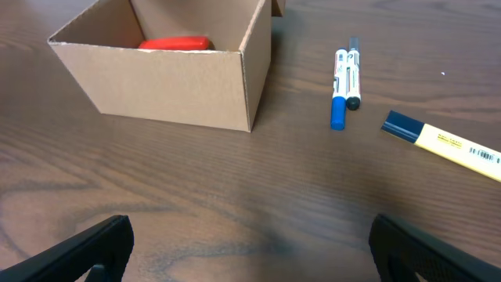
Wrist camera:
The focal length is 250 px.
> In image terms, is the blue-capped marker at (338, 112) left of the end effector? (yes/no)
no
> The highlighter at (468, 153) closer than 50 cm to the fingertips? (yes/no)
yes
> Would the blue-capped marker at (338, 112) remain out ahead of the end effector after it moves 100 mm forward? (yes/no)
yes
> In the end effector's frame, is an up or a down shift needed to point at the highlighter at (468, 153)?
down
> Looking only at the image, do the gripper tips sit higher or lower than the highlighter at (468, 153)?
lower
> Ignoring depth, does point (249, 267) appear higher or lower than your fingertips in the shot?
lower
